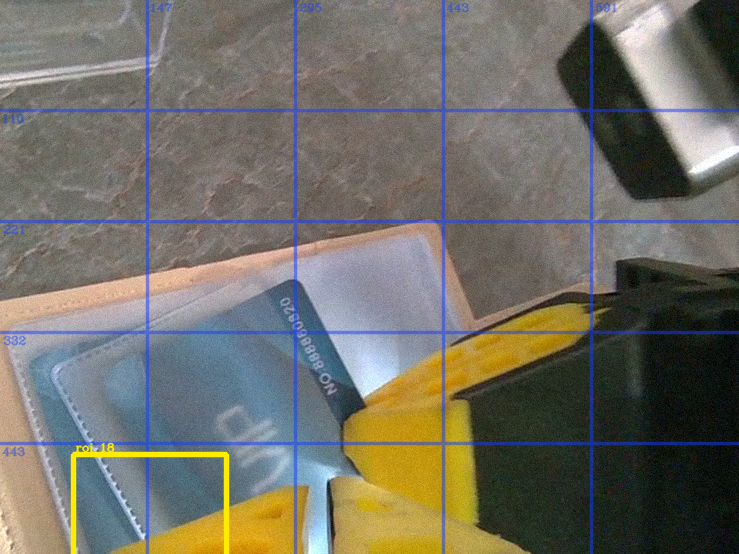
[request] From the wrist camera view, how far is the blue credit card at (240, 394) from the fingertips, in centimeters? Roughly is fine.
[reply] ~5 cm
